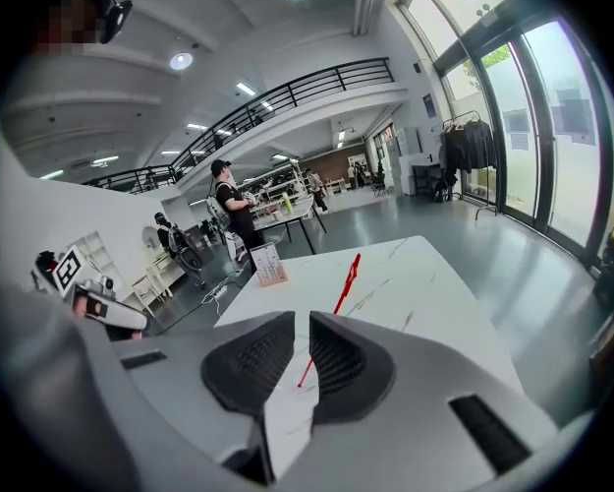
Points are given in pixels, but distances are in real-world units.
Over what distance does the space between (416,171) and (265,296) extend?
4.076m

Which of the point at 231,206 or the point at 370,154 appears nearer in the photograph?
the point at 231,206

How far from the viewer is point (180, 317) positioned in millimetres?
1748

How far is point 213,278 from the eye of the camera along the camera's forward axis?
260.9 centimetres

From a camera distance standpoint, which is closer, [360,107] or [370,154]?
[360,107]

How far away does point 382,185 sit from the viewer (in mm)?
4936

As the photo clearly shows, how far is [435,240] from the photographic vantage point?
5.064ft

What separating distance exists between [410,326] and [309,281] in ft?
1.024

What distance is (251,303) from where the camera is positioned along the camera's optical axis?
18.34 inches

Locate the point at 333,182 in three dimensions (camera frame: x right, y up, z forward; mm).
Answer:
(985, 2341, 5177)

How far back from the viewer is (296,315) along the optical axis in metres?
0.373

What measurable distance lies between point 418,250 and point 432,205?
3.044 meters

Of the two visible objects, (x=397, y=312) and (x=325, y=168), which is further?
(x=325, y=168)

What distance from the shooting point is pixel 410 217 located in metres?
2.320

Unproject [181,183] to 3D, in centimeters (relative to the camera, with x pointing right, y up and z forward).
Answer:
(-456.7, 224.5, 416.4)

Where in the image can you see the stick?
(349, 282)

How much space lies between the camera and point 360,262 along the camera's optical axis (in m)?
0.486

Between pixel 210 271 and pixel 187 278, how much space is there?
33.04 inches
